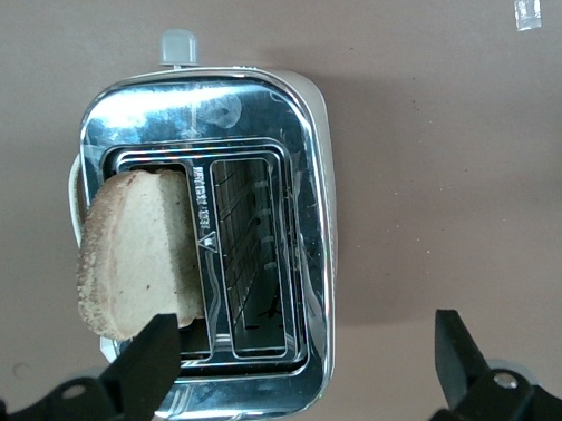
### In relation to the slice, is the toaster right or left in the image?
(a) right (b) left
(a) right

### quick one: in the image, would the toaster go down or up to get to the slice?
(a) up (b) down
(b) down

